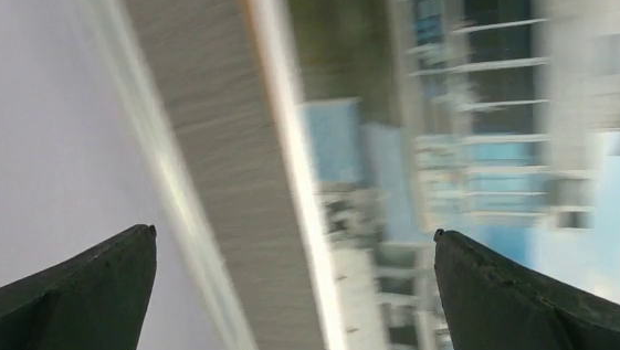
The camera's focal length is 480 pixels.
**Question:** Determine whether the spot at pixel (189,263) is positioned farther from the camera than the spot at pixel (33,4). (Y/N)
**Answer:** Y

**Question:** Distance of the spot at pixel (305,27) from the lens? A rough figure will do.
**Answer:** It's 25 centimeters away.

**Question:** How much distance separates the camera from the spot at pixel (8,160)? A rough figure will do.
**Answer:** Looks like 30 centimeters.

